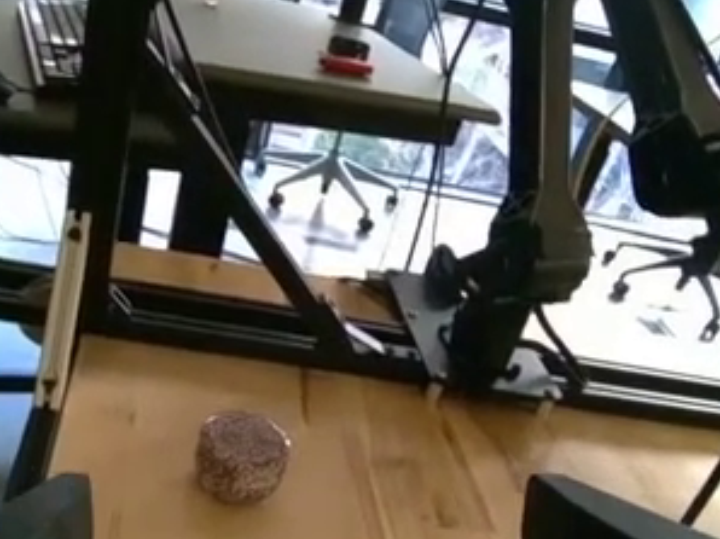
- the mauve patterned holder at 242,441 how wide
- Something like 5.9 cm.
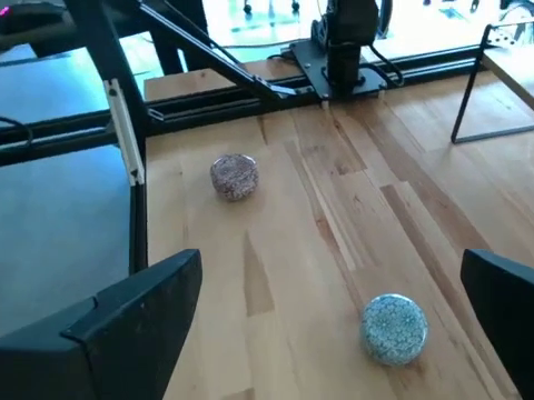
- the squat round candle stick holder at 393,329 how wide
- Something like 6.0 cm.
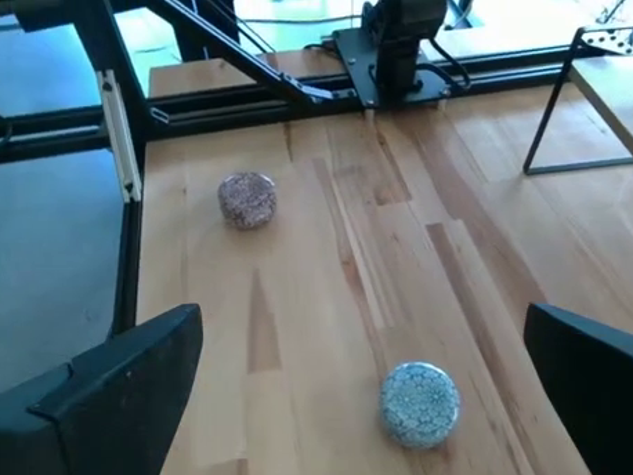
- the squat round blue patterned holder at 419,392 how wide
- Something like 6.2 cm.
